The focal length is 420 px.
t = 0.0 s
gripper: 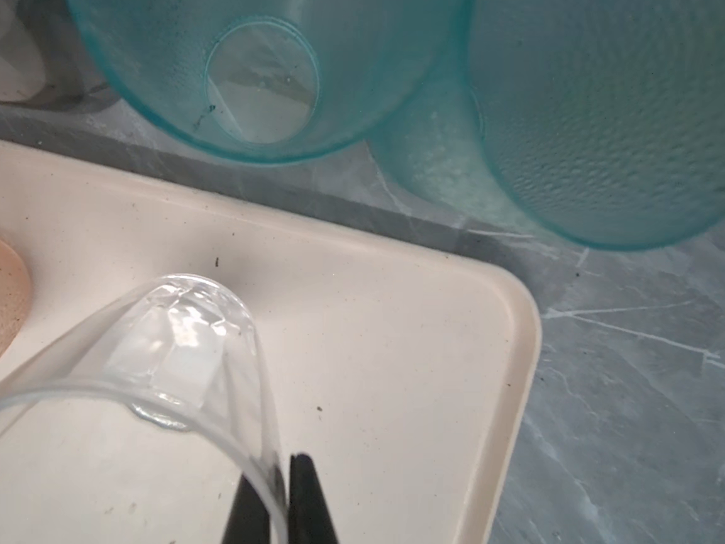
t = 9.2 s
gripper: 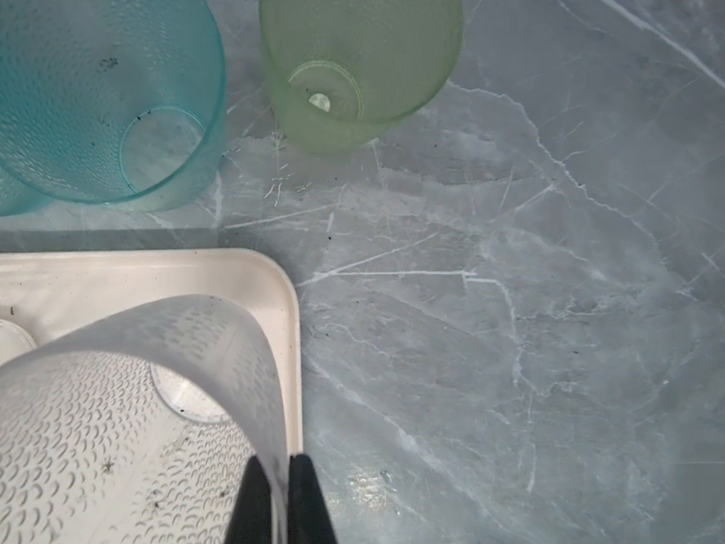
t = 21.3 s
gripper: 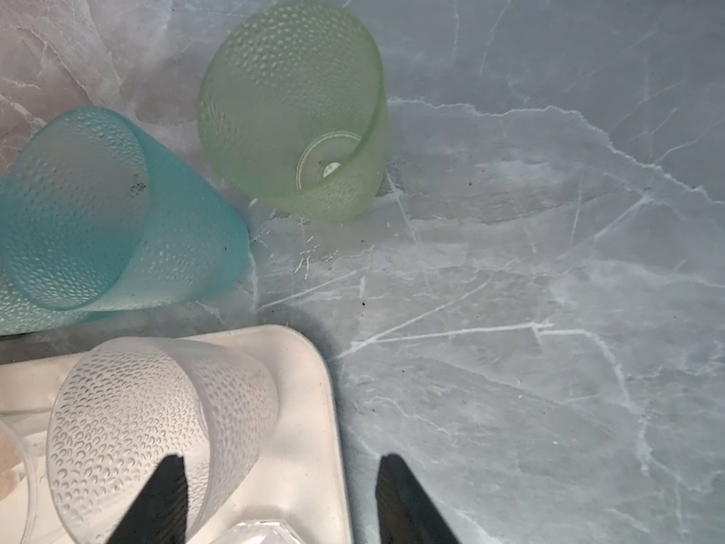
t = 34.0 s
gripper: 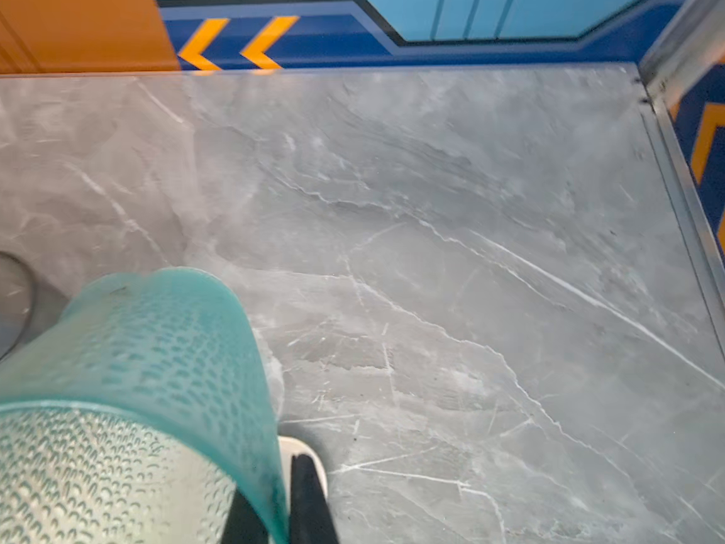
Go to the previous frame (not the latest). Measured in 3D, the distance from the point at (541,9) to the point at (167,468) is twenty-seven centimetres.
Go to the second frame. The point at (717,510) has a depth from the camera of thirty-two centimetres.
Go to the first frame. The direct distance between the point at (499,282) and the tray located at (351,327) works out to seven centimetres.
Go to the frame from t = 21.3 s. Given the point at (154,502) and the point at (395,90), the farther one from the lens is the point at (395,90).
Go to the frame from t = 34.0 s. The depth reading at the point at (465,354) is forty centimetres.
